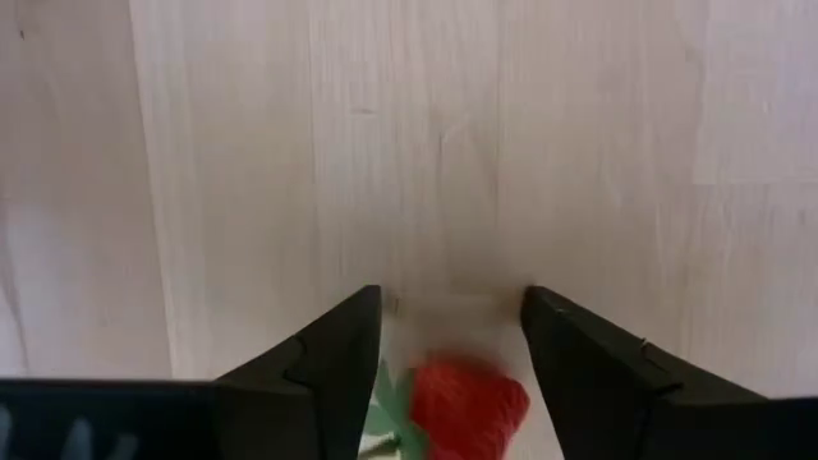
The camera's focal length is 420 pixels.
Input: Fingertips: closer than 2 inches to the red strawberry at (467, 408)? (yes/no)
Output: Yes.
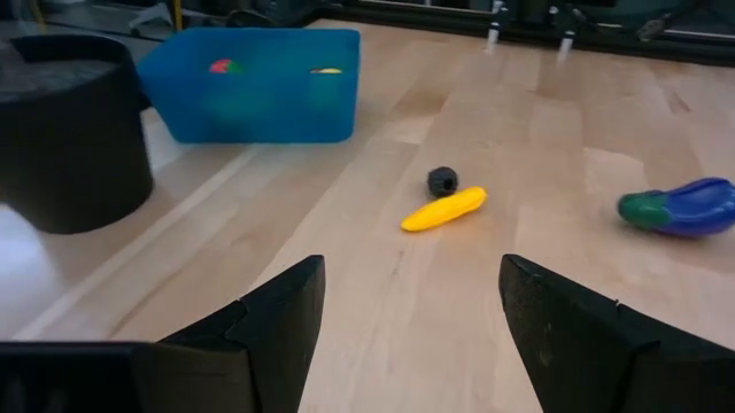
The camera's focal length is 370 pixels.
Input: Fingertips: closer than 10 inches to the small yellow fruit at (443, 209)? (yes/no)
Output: Yes.
